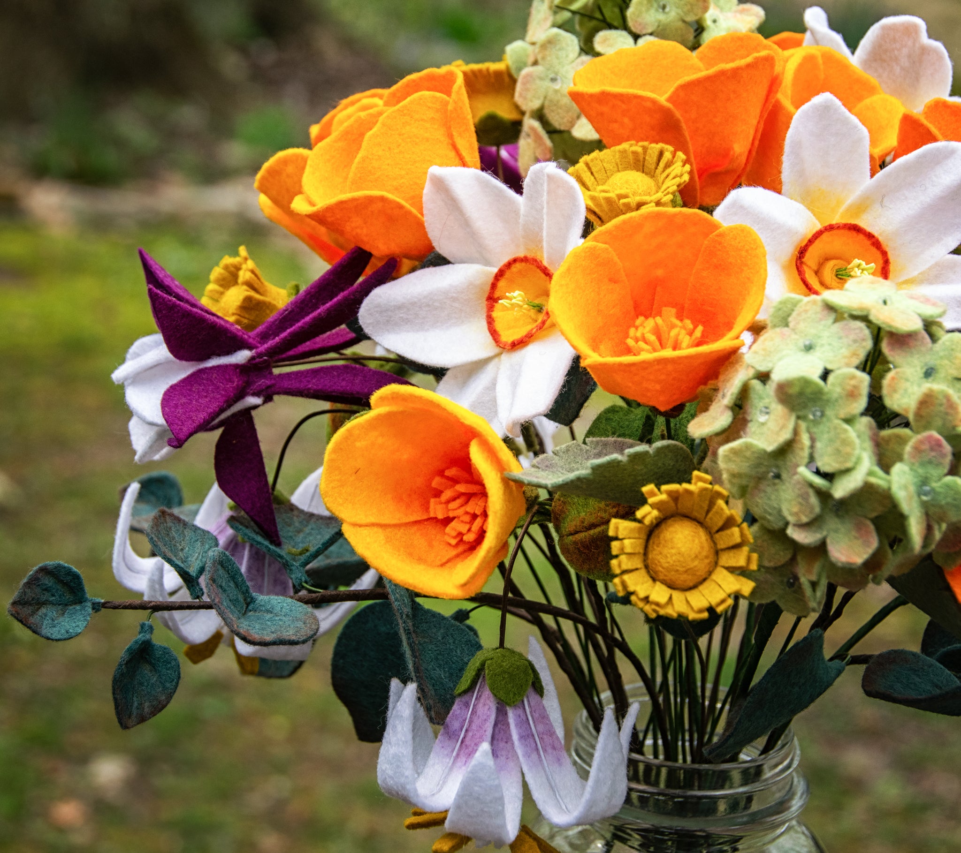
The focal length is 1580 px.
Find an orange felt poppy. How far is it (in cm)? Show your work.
Position in the image: (373, 168)
Edge pixels: (290, 231), (465, 95)
Span in pixels = √((465 - 290)² + (231 - 95)²) = 222 px
Real span ≈ 8.5 cm
Depth = focal length × real span / span in pixels = 1580 × 8.5 / 222 = 60.5 cm
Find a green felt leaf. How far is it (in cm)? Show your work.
Position in the image: (609, 469)
Edge pixels: (506, 474), (692, 465)
Span in pixels = √((692 - 506)² + (474 - 465)²) = 186 px
Real span ≈ 6.2 cm
Depth = focal length × real span / span in pixels = 1580 × 6.2 / 186 = 52.7 cm
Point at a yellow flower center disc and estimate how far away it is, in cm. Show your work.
Position in the image: (681, 553)
Edge pixels: (667, 519), (693, 587)
Span in pixels = √((693 - 667)² + (587 - 519)²) = 73 px
Real span ≈ 2.4 cm
Depth = focal length × real span / span in pixels = 1580 × 2.4 / 73 = 51.9 cm
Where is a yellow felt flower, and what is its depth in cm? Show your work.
Position in the image: (424, 491)
Edge pixels: (370, 399), (484, 583)
Span in pixels = √((484 - 370)² + (583 - 399)²) = 216 px
Real span ≈ 7.7 cm
Depth = focal length × real span / span in pixels = 1580 × 7.7 / 216 = 56.3 cm
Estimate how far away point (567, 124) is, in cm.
64.7
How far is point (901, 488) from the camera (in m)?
0.48
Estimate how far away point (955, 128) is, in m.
0.60
